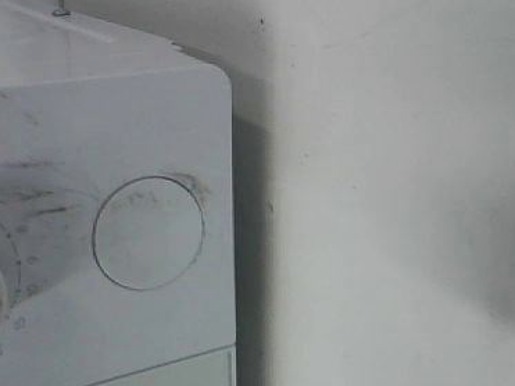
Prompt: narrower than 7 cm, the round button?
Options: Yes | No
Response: Yes

